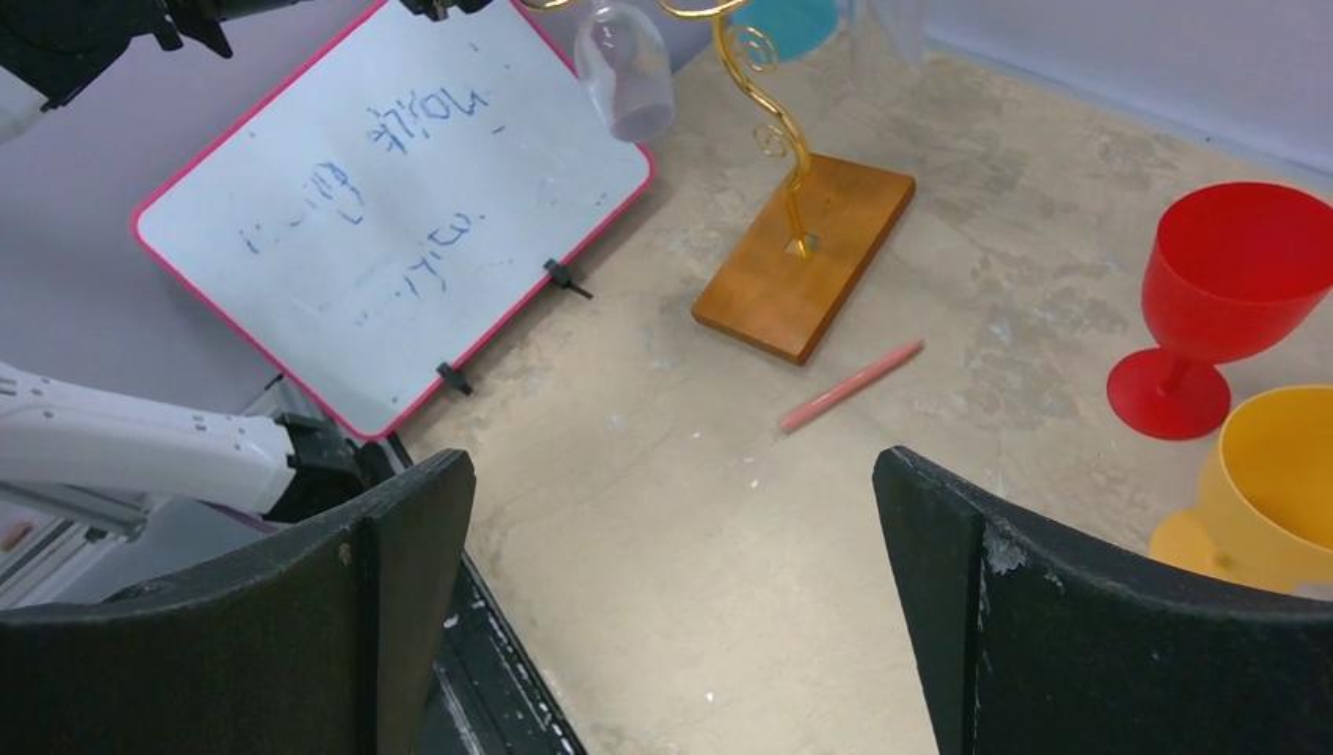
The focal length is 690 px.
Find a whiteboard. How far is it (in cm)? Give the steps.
Pixel: (363, 224)
Edge pixels: (246, 337), (549, 47)
Apparent size = sqrt((549 - 246)^2 + (337 - 47)^2) = 419 px
Actual size ≈ 41.0 cm
Distance from the camera = focal length * actual size / apparent size = 690 * 41.0 / 419 = 67.5 cm
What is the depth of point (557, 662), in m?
0.54
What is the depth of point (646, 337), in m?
0.67
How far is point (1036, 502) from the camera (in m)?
0.48
